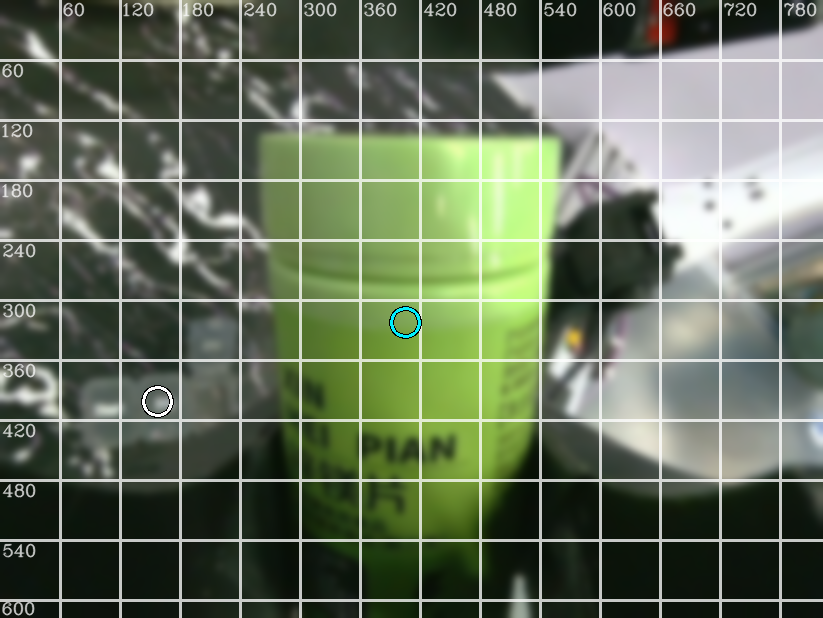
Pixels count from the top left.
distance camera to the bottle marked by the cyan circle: 6.9 cm
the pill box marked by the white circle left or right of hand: Left
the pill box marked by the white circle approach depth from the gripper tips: 7.1 cm
